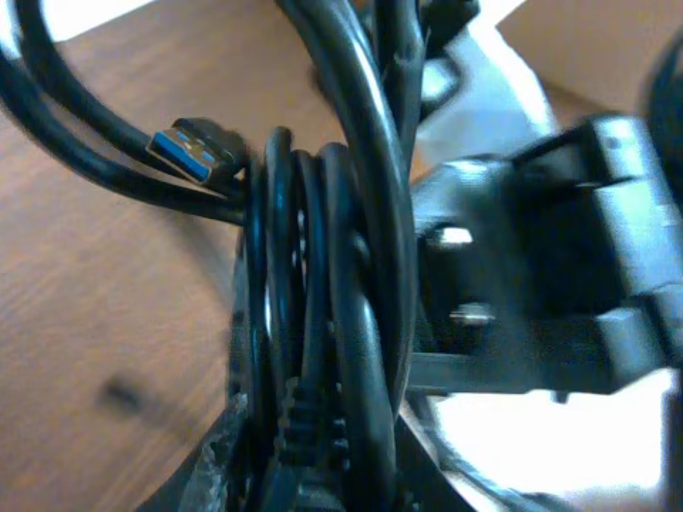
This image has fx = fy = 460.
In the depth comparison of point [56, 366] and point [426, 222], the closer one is point [426, 222].
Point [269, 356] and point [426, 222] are 6.3 centimetres apart.
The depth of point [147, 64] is 53.5 centimetres.
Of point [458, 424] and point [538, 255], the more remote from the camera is point [458, 424].
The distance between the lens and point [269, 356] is 8.2 centimetres.
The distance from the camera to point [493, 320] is 12.5 centimetres.
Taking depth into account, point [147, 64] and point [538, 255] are 54.5 centimetres apart.
